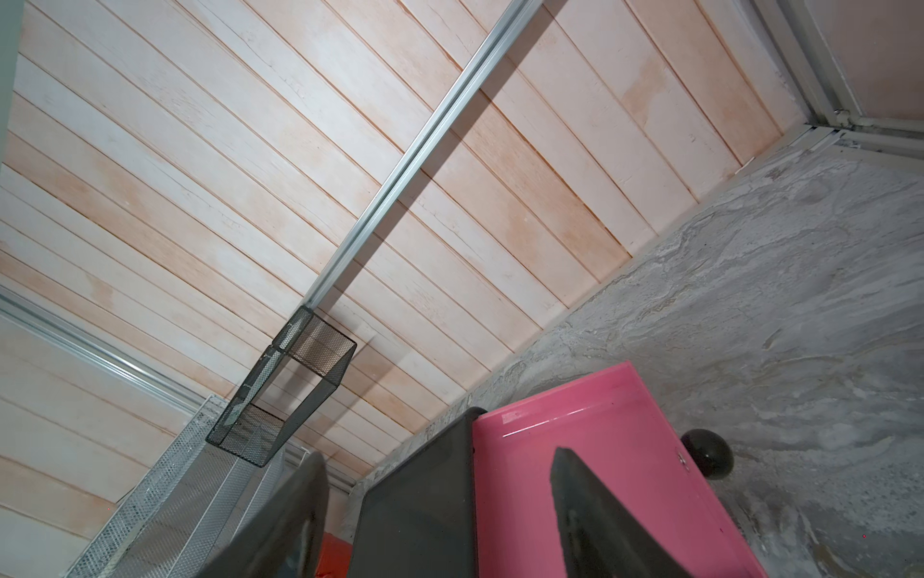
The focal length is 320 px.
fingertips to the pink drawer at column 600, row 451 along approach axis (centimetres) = 13.8
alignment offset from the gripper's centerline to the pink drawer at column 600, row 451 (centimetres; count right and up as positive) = (14.1, -16.8)
